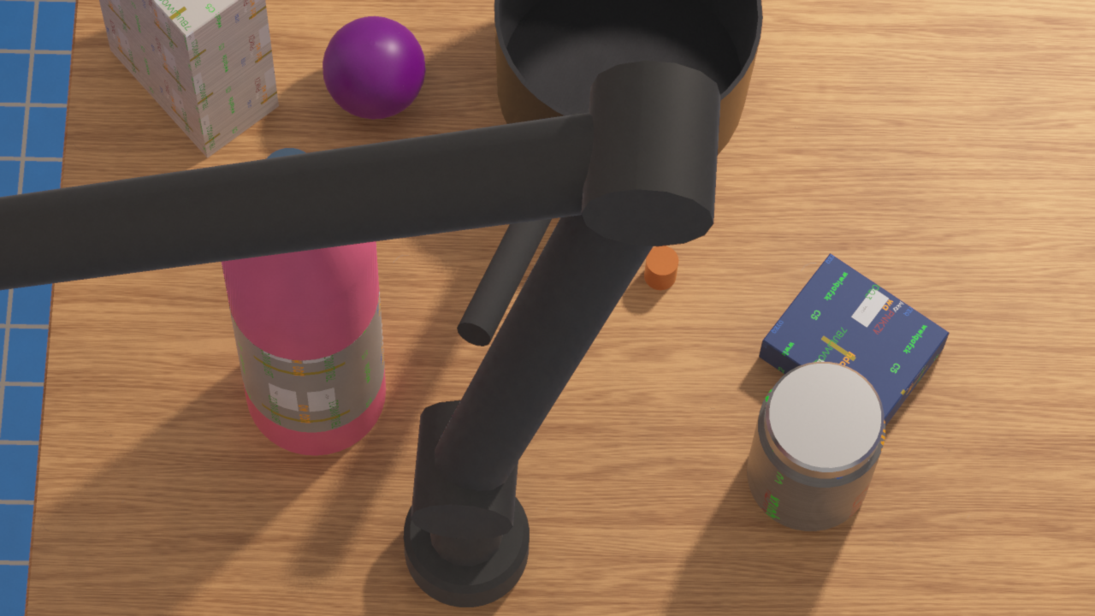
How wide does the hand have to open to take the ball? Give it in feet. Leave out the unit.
0.2
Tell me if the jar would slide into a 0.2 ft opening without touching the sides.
no
